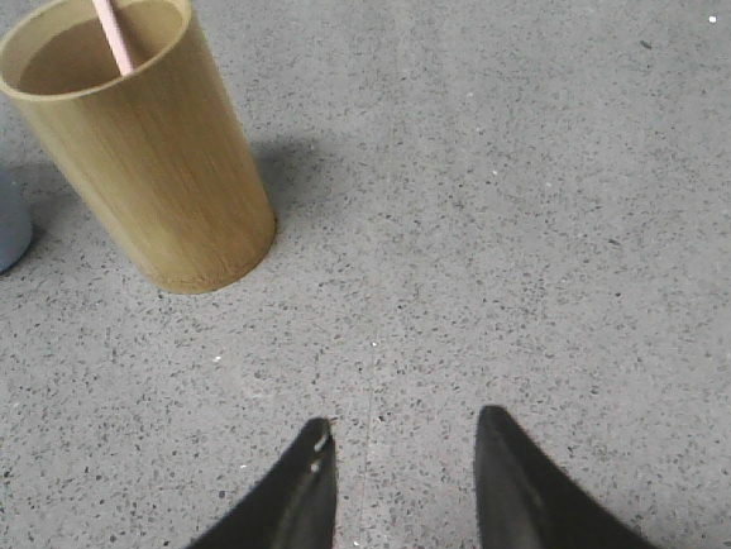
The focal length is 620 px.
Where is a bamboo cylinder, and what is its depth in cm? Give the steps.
Location: (146, 152)
Edges: (63, 174), (232, 105)
Size in the image = √((232 - 63)² + (174 - 105)²) = 183 px
Physical size ≈ 7.6 cm
Depth = focal length × physical size / size in the image = 620 × 7.6 / 183 = 25.7 cm
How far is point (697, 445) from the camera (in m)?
0.261
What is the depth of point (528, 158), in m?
0.368
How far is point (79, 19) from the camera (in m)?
0.277
